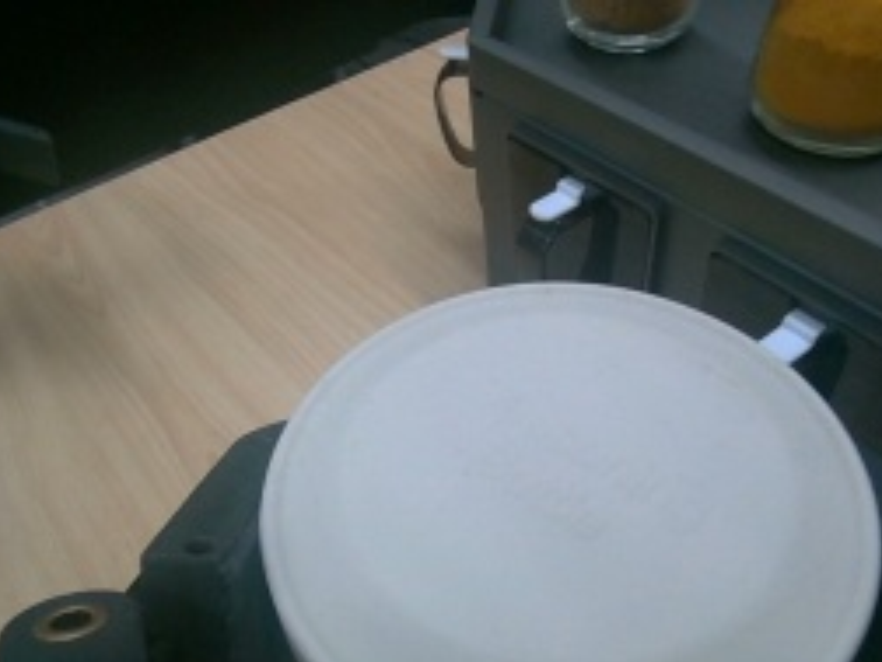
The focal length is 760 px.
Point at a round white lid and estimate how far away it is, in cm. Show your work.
Position in the image: (568, 534)
Edges: (264, 562), (880, 562)
Span in pixels = 880 - 264 = 616 px
Physical span ≈ 5.8 cm
Depth = focal length × physical span / span in pixels = 760 × 5.8 / 616 = 7.2 cm
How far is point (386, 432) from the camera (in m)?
0.084
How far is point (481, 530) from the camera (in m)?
0.075
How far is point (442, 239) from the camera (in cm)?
52.9
